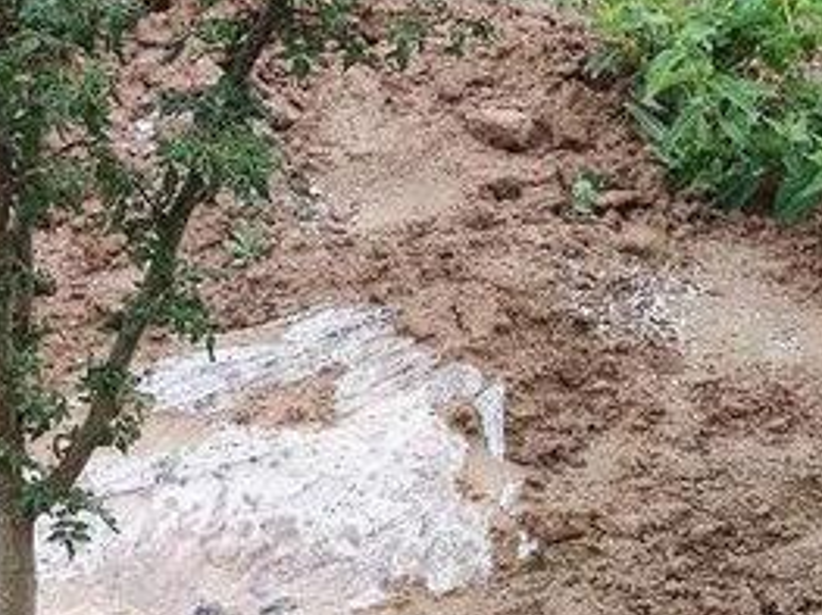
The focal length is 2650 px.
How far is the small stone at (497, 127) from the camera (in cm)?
416.4
